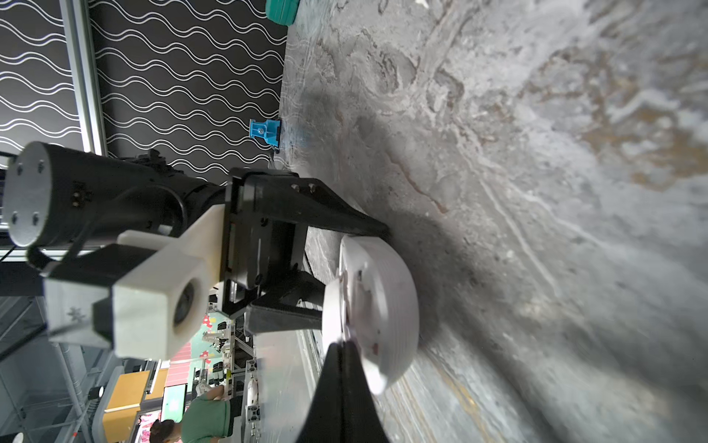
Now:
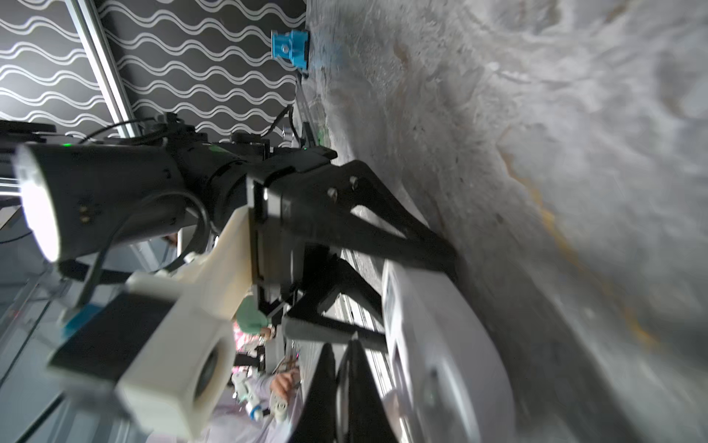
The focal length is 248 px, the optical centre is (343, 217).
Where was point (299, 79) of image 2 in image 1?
[272, 156]
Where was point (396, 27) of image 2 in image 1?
[336, 103]
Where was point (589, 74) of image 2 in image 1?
[409, 104]
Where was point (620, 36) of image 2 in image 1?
[415, 88]
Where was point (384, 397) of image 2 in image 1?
moved
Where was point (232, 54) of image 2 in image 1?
[215, 136]
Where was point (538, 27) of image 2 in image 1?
[392, 90]
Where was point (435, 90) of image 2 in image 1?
[357, 132]
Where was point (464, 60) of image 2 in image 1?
[368, 112]
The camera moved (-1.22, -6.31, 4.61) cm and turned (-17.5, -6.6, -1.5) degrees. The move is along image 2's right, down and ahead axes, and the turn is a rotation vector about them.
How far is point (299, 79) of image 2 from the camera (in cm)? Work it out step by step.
In image 1: (272, 156)
Lens distortion: small, but non-square pixels can throw off triangulation
Estimated depth ≈ 57.4 cm
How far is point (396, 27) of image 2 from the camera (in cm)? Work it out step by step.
In image 1: (336, 103)
Lens distortion: small, but non-square pixels can throw off triangulation
Estimated depth ≈ 16.4 cm
